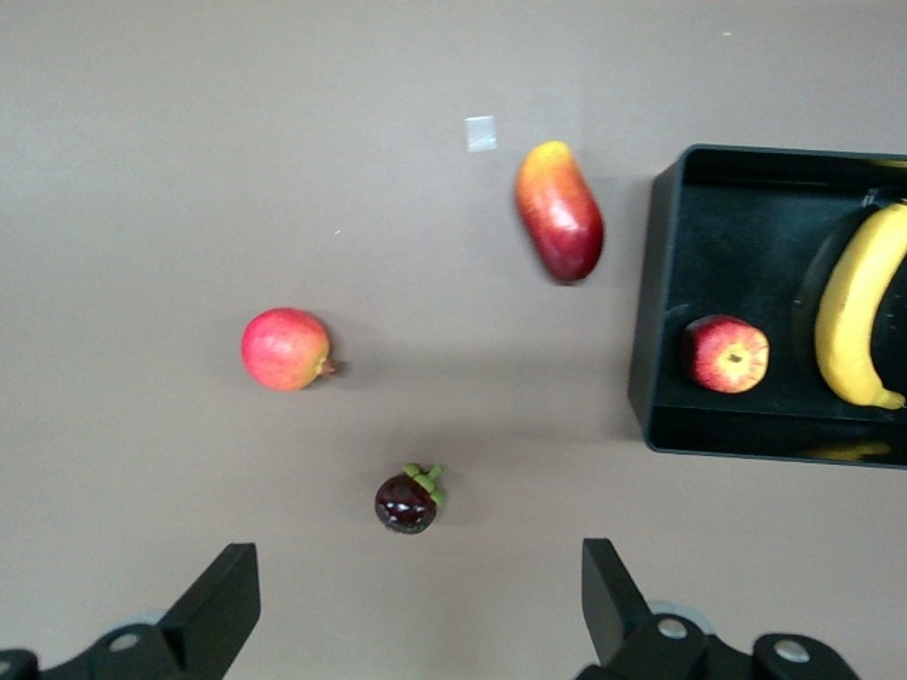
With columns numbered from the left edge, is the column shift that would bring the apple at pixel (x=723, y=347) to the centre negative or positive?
Negative.
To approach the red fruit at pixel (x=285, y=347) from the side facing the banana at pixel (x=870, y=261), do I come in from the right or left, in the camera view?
Right.
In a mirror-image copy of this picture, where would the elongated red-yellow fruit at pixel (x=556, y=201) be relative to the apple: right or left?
Right.
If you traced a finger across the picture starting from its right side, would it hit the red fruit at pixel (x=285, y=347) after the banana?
Yes.
